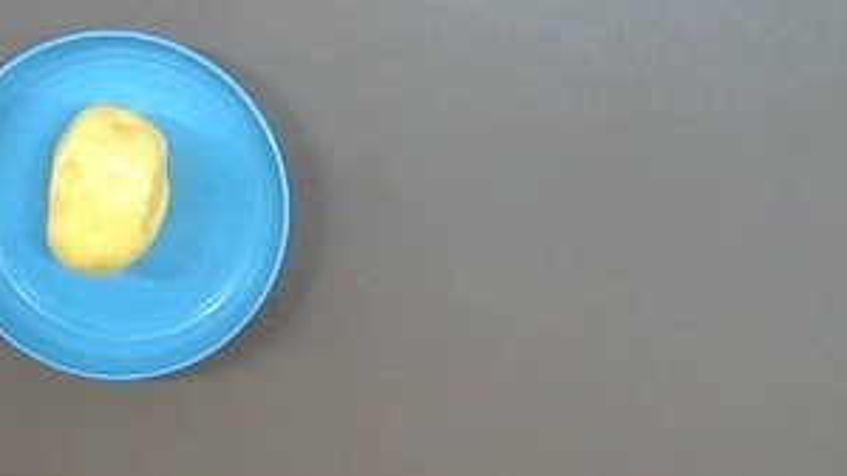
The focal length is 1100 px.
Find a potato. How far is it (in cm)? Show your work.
Location: (106, 188)
Edges: (107, 106), (107, 273)
Span in pixels = 273 - 106 = 167 px
Real span: about 9.0 cm
Depth = focal length * real span / span in pixels = 1100 * 9.0 / 167 = 59.3 cm
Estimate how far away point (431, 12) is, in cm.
61.6
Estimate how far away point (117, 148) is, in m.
0.581
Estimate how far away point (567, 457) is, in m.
0.645
